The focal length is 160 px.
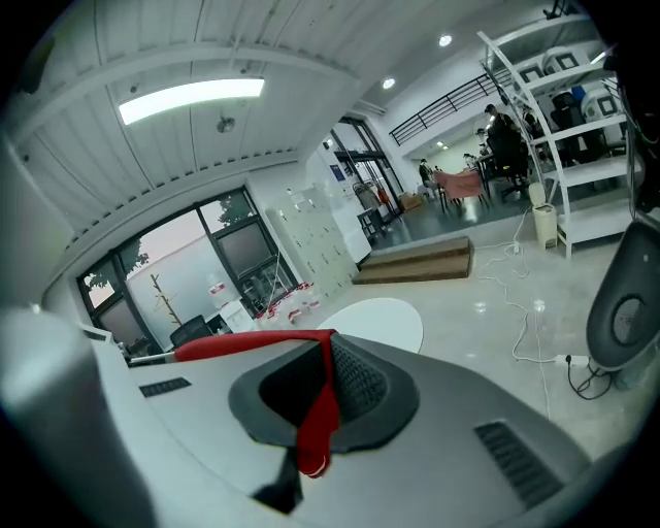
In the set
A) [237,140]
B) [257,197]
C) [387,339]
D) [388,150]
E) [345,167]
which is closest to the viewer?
[387,339]

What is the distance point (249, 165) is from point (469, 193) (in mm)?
3620

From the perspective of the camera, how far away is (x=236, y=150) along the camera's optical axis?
1927 millimetres

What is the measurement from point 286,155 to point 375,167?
368.2 cm

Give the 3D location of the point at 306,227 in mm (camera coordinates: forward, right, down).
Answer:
(2330, -356, -499)

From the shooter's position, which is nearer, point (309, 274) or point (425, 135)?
point (309, 274)

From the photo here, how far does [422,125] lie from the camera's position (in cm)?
442.9

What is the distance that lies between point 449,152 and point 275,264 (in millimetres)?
7350

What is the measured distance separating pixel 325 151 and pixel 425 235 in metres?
3.05

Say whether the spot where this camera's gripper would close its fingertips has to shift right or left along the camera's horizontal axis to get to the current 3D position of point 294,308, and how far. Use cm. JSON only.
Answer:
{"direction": "left", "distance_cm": 53.1}

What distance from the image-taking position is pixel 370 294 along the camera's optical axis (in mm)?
2096

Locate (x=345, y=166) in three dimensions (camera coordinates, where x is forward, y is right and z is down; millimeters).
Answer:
(4160, 457, -2735)

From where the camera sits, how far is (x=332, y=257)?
2502 millimetres

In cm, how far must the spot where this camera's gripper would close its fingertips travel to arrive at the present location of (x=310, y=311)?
235.7

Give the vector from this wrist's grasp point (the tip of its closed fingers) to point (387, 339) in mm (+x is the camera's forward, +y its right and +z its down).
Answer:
(360, 194, 209)

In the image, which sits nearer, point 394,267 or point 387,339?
point 387,339

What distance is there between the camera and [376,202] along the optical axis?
3.70m

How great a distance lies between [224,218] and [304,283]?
1.79m

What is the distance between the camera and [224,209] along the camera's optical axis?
2362 mm

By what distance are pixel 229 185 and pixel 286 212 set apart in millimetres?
1271

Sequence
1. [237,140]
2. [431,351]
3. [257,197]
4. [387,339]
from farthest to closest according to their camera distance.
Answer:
[257,197], [237,140], [431,351], [387,339]

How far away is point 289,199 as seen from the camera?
2230 millimetres

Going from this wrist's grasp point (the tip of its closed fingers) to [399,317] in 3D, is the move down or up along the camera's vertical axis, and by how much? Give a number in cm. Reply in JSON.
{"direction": "down", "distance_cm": 15.6}

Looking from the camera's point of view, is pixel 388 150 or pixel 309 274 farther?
pixel 388 150

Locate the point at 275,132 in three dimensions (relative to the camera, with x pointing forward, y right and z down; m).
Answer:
(2.030, -0.874, -2.053)

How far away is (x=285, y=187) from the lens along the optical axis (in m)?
2.70

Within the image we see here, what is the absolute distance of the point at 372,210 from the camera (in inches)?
135.76
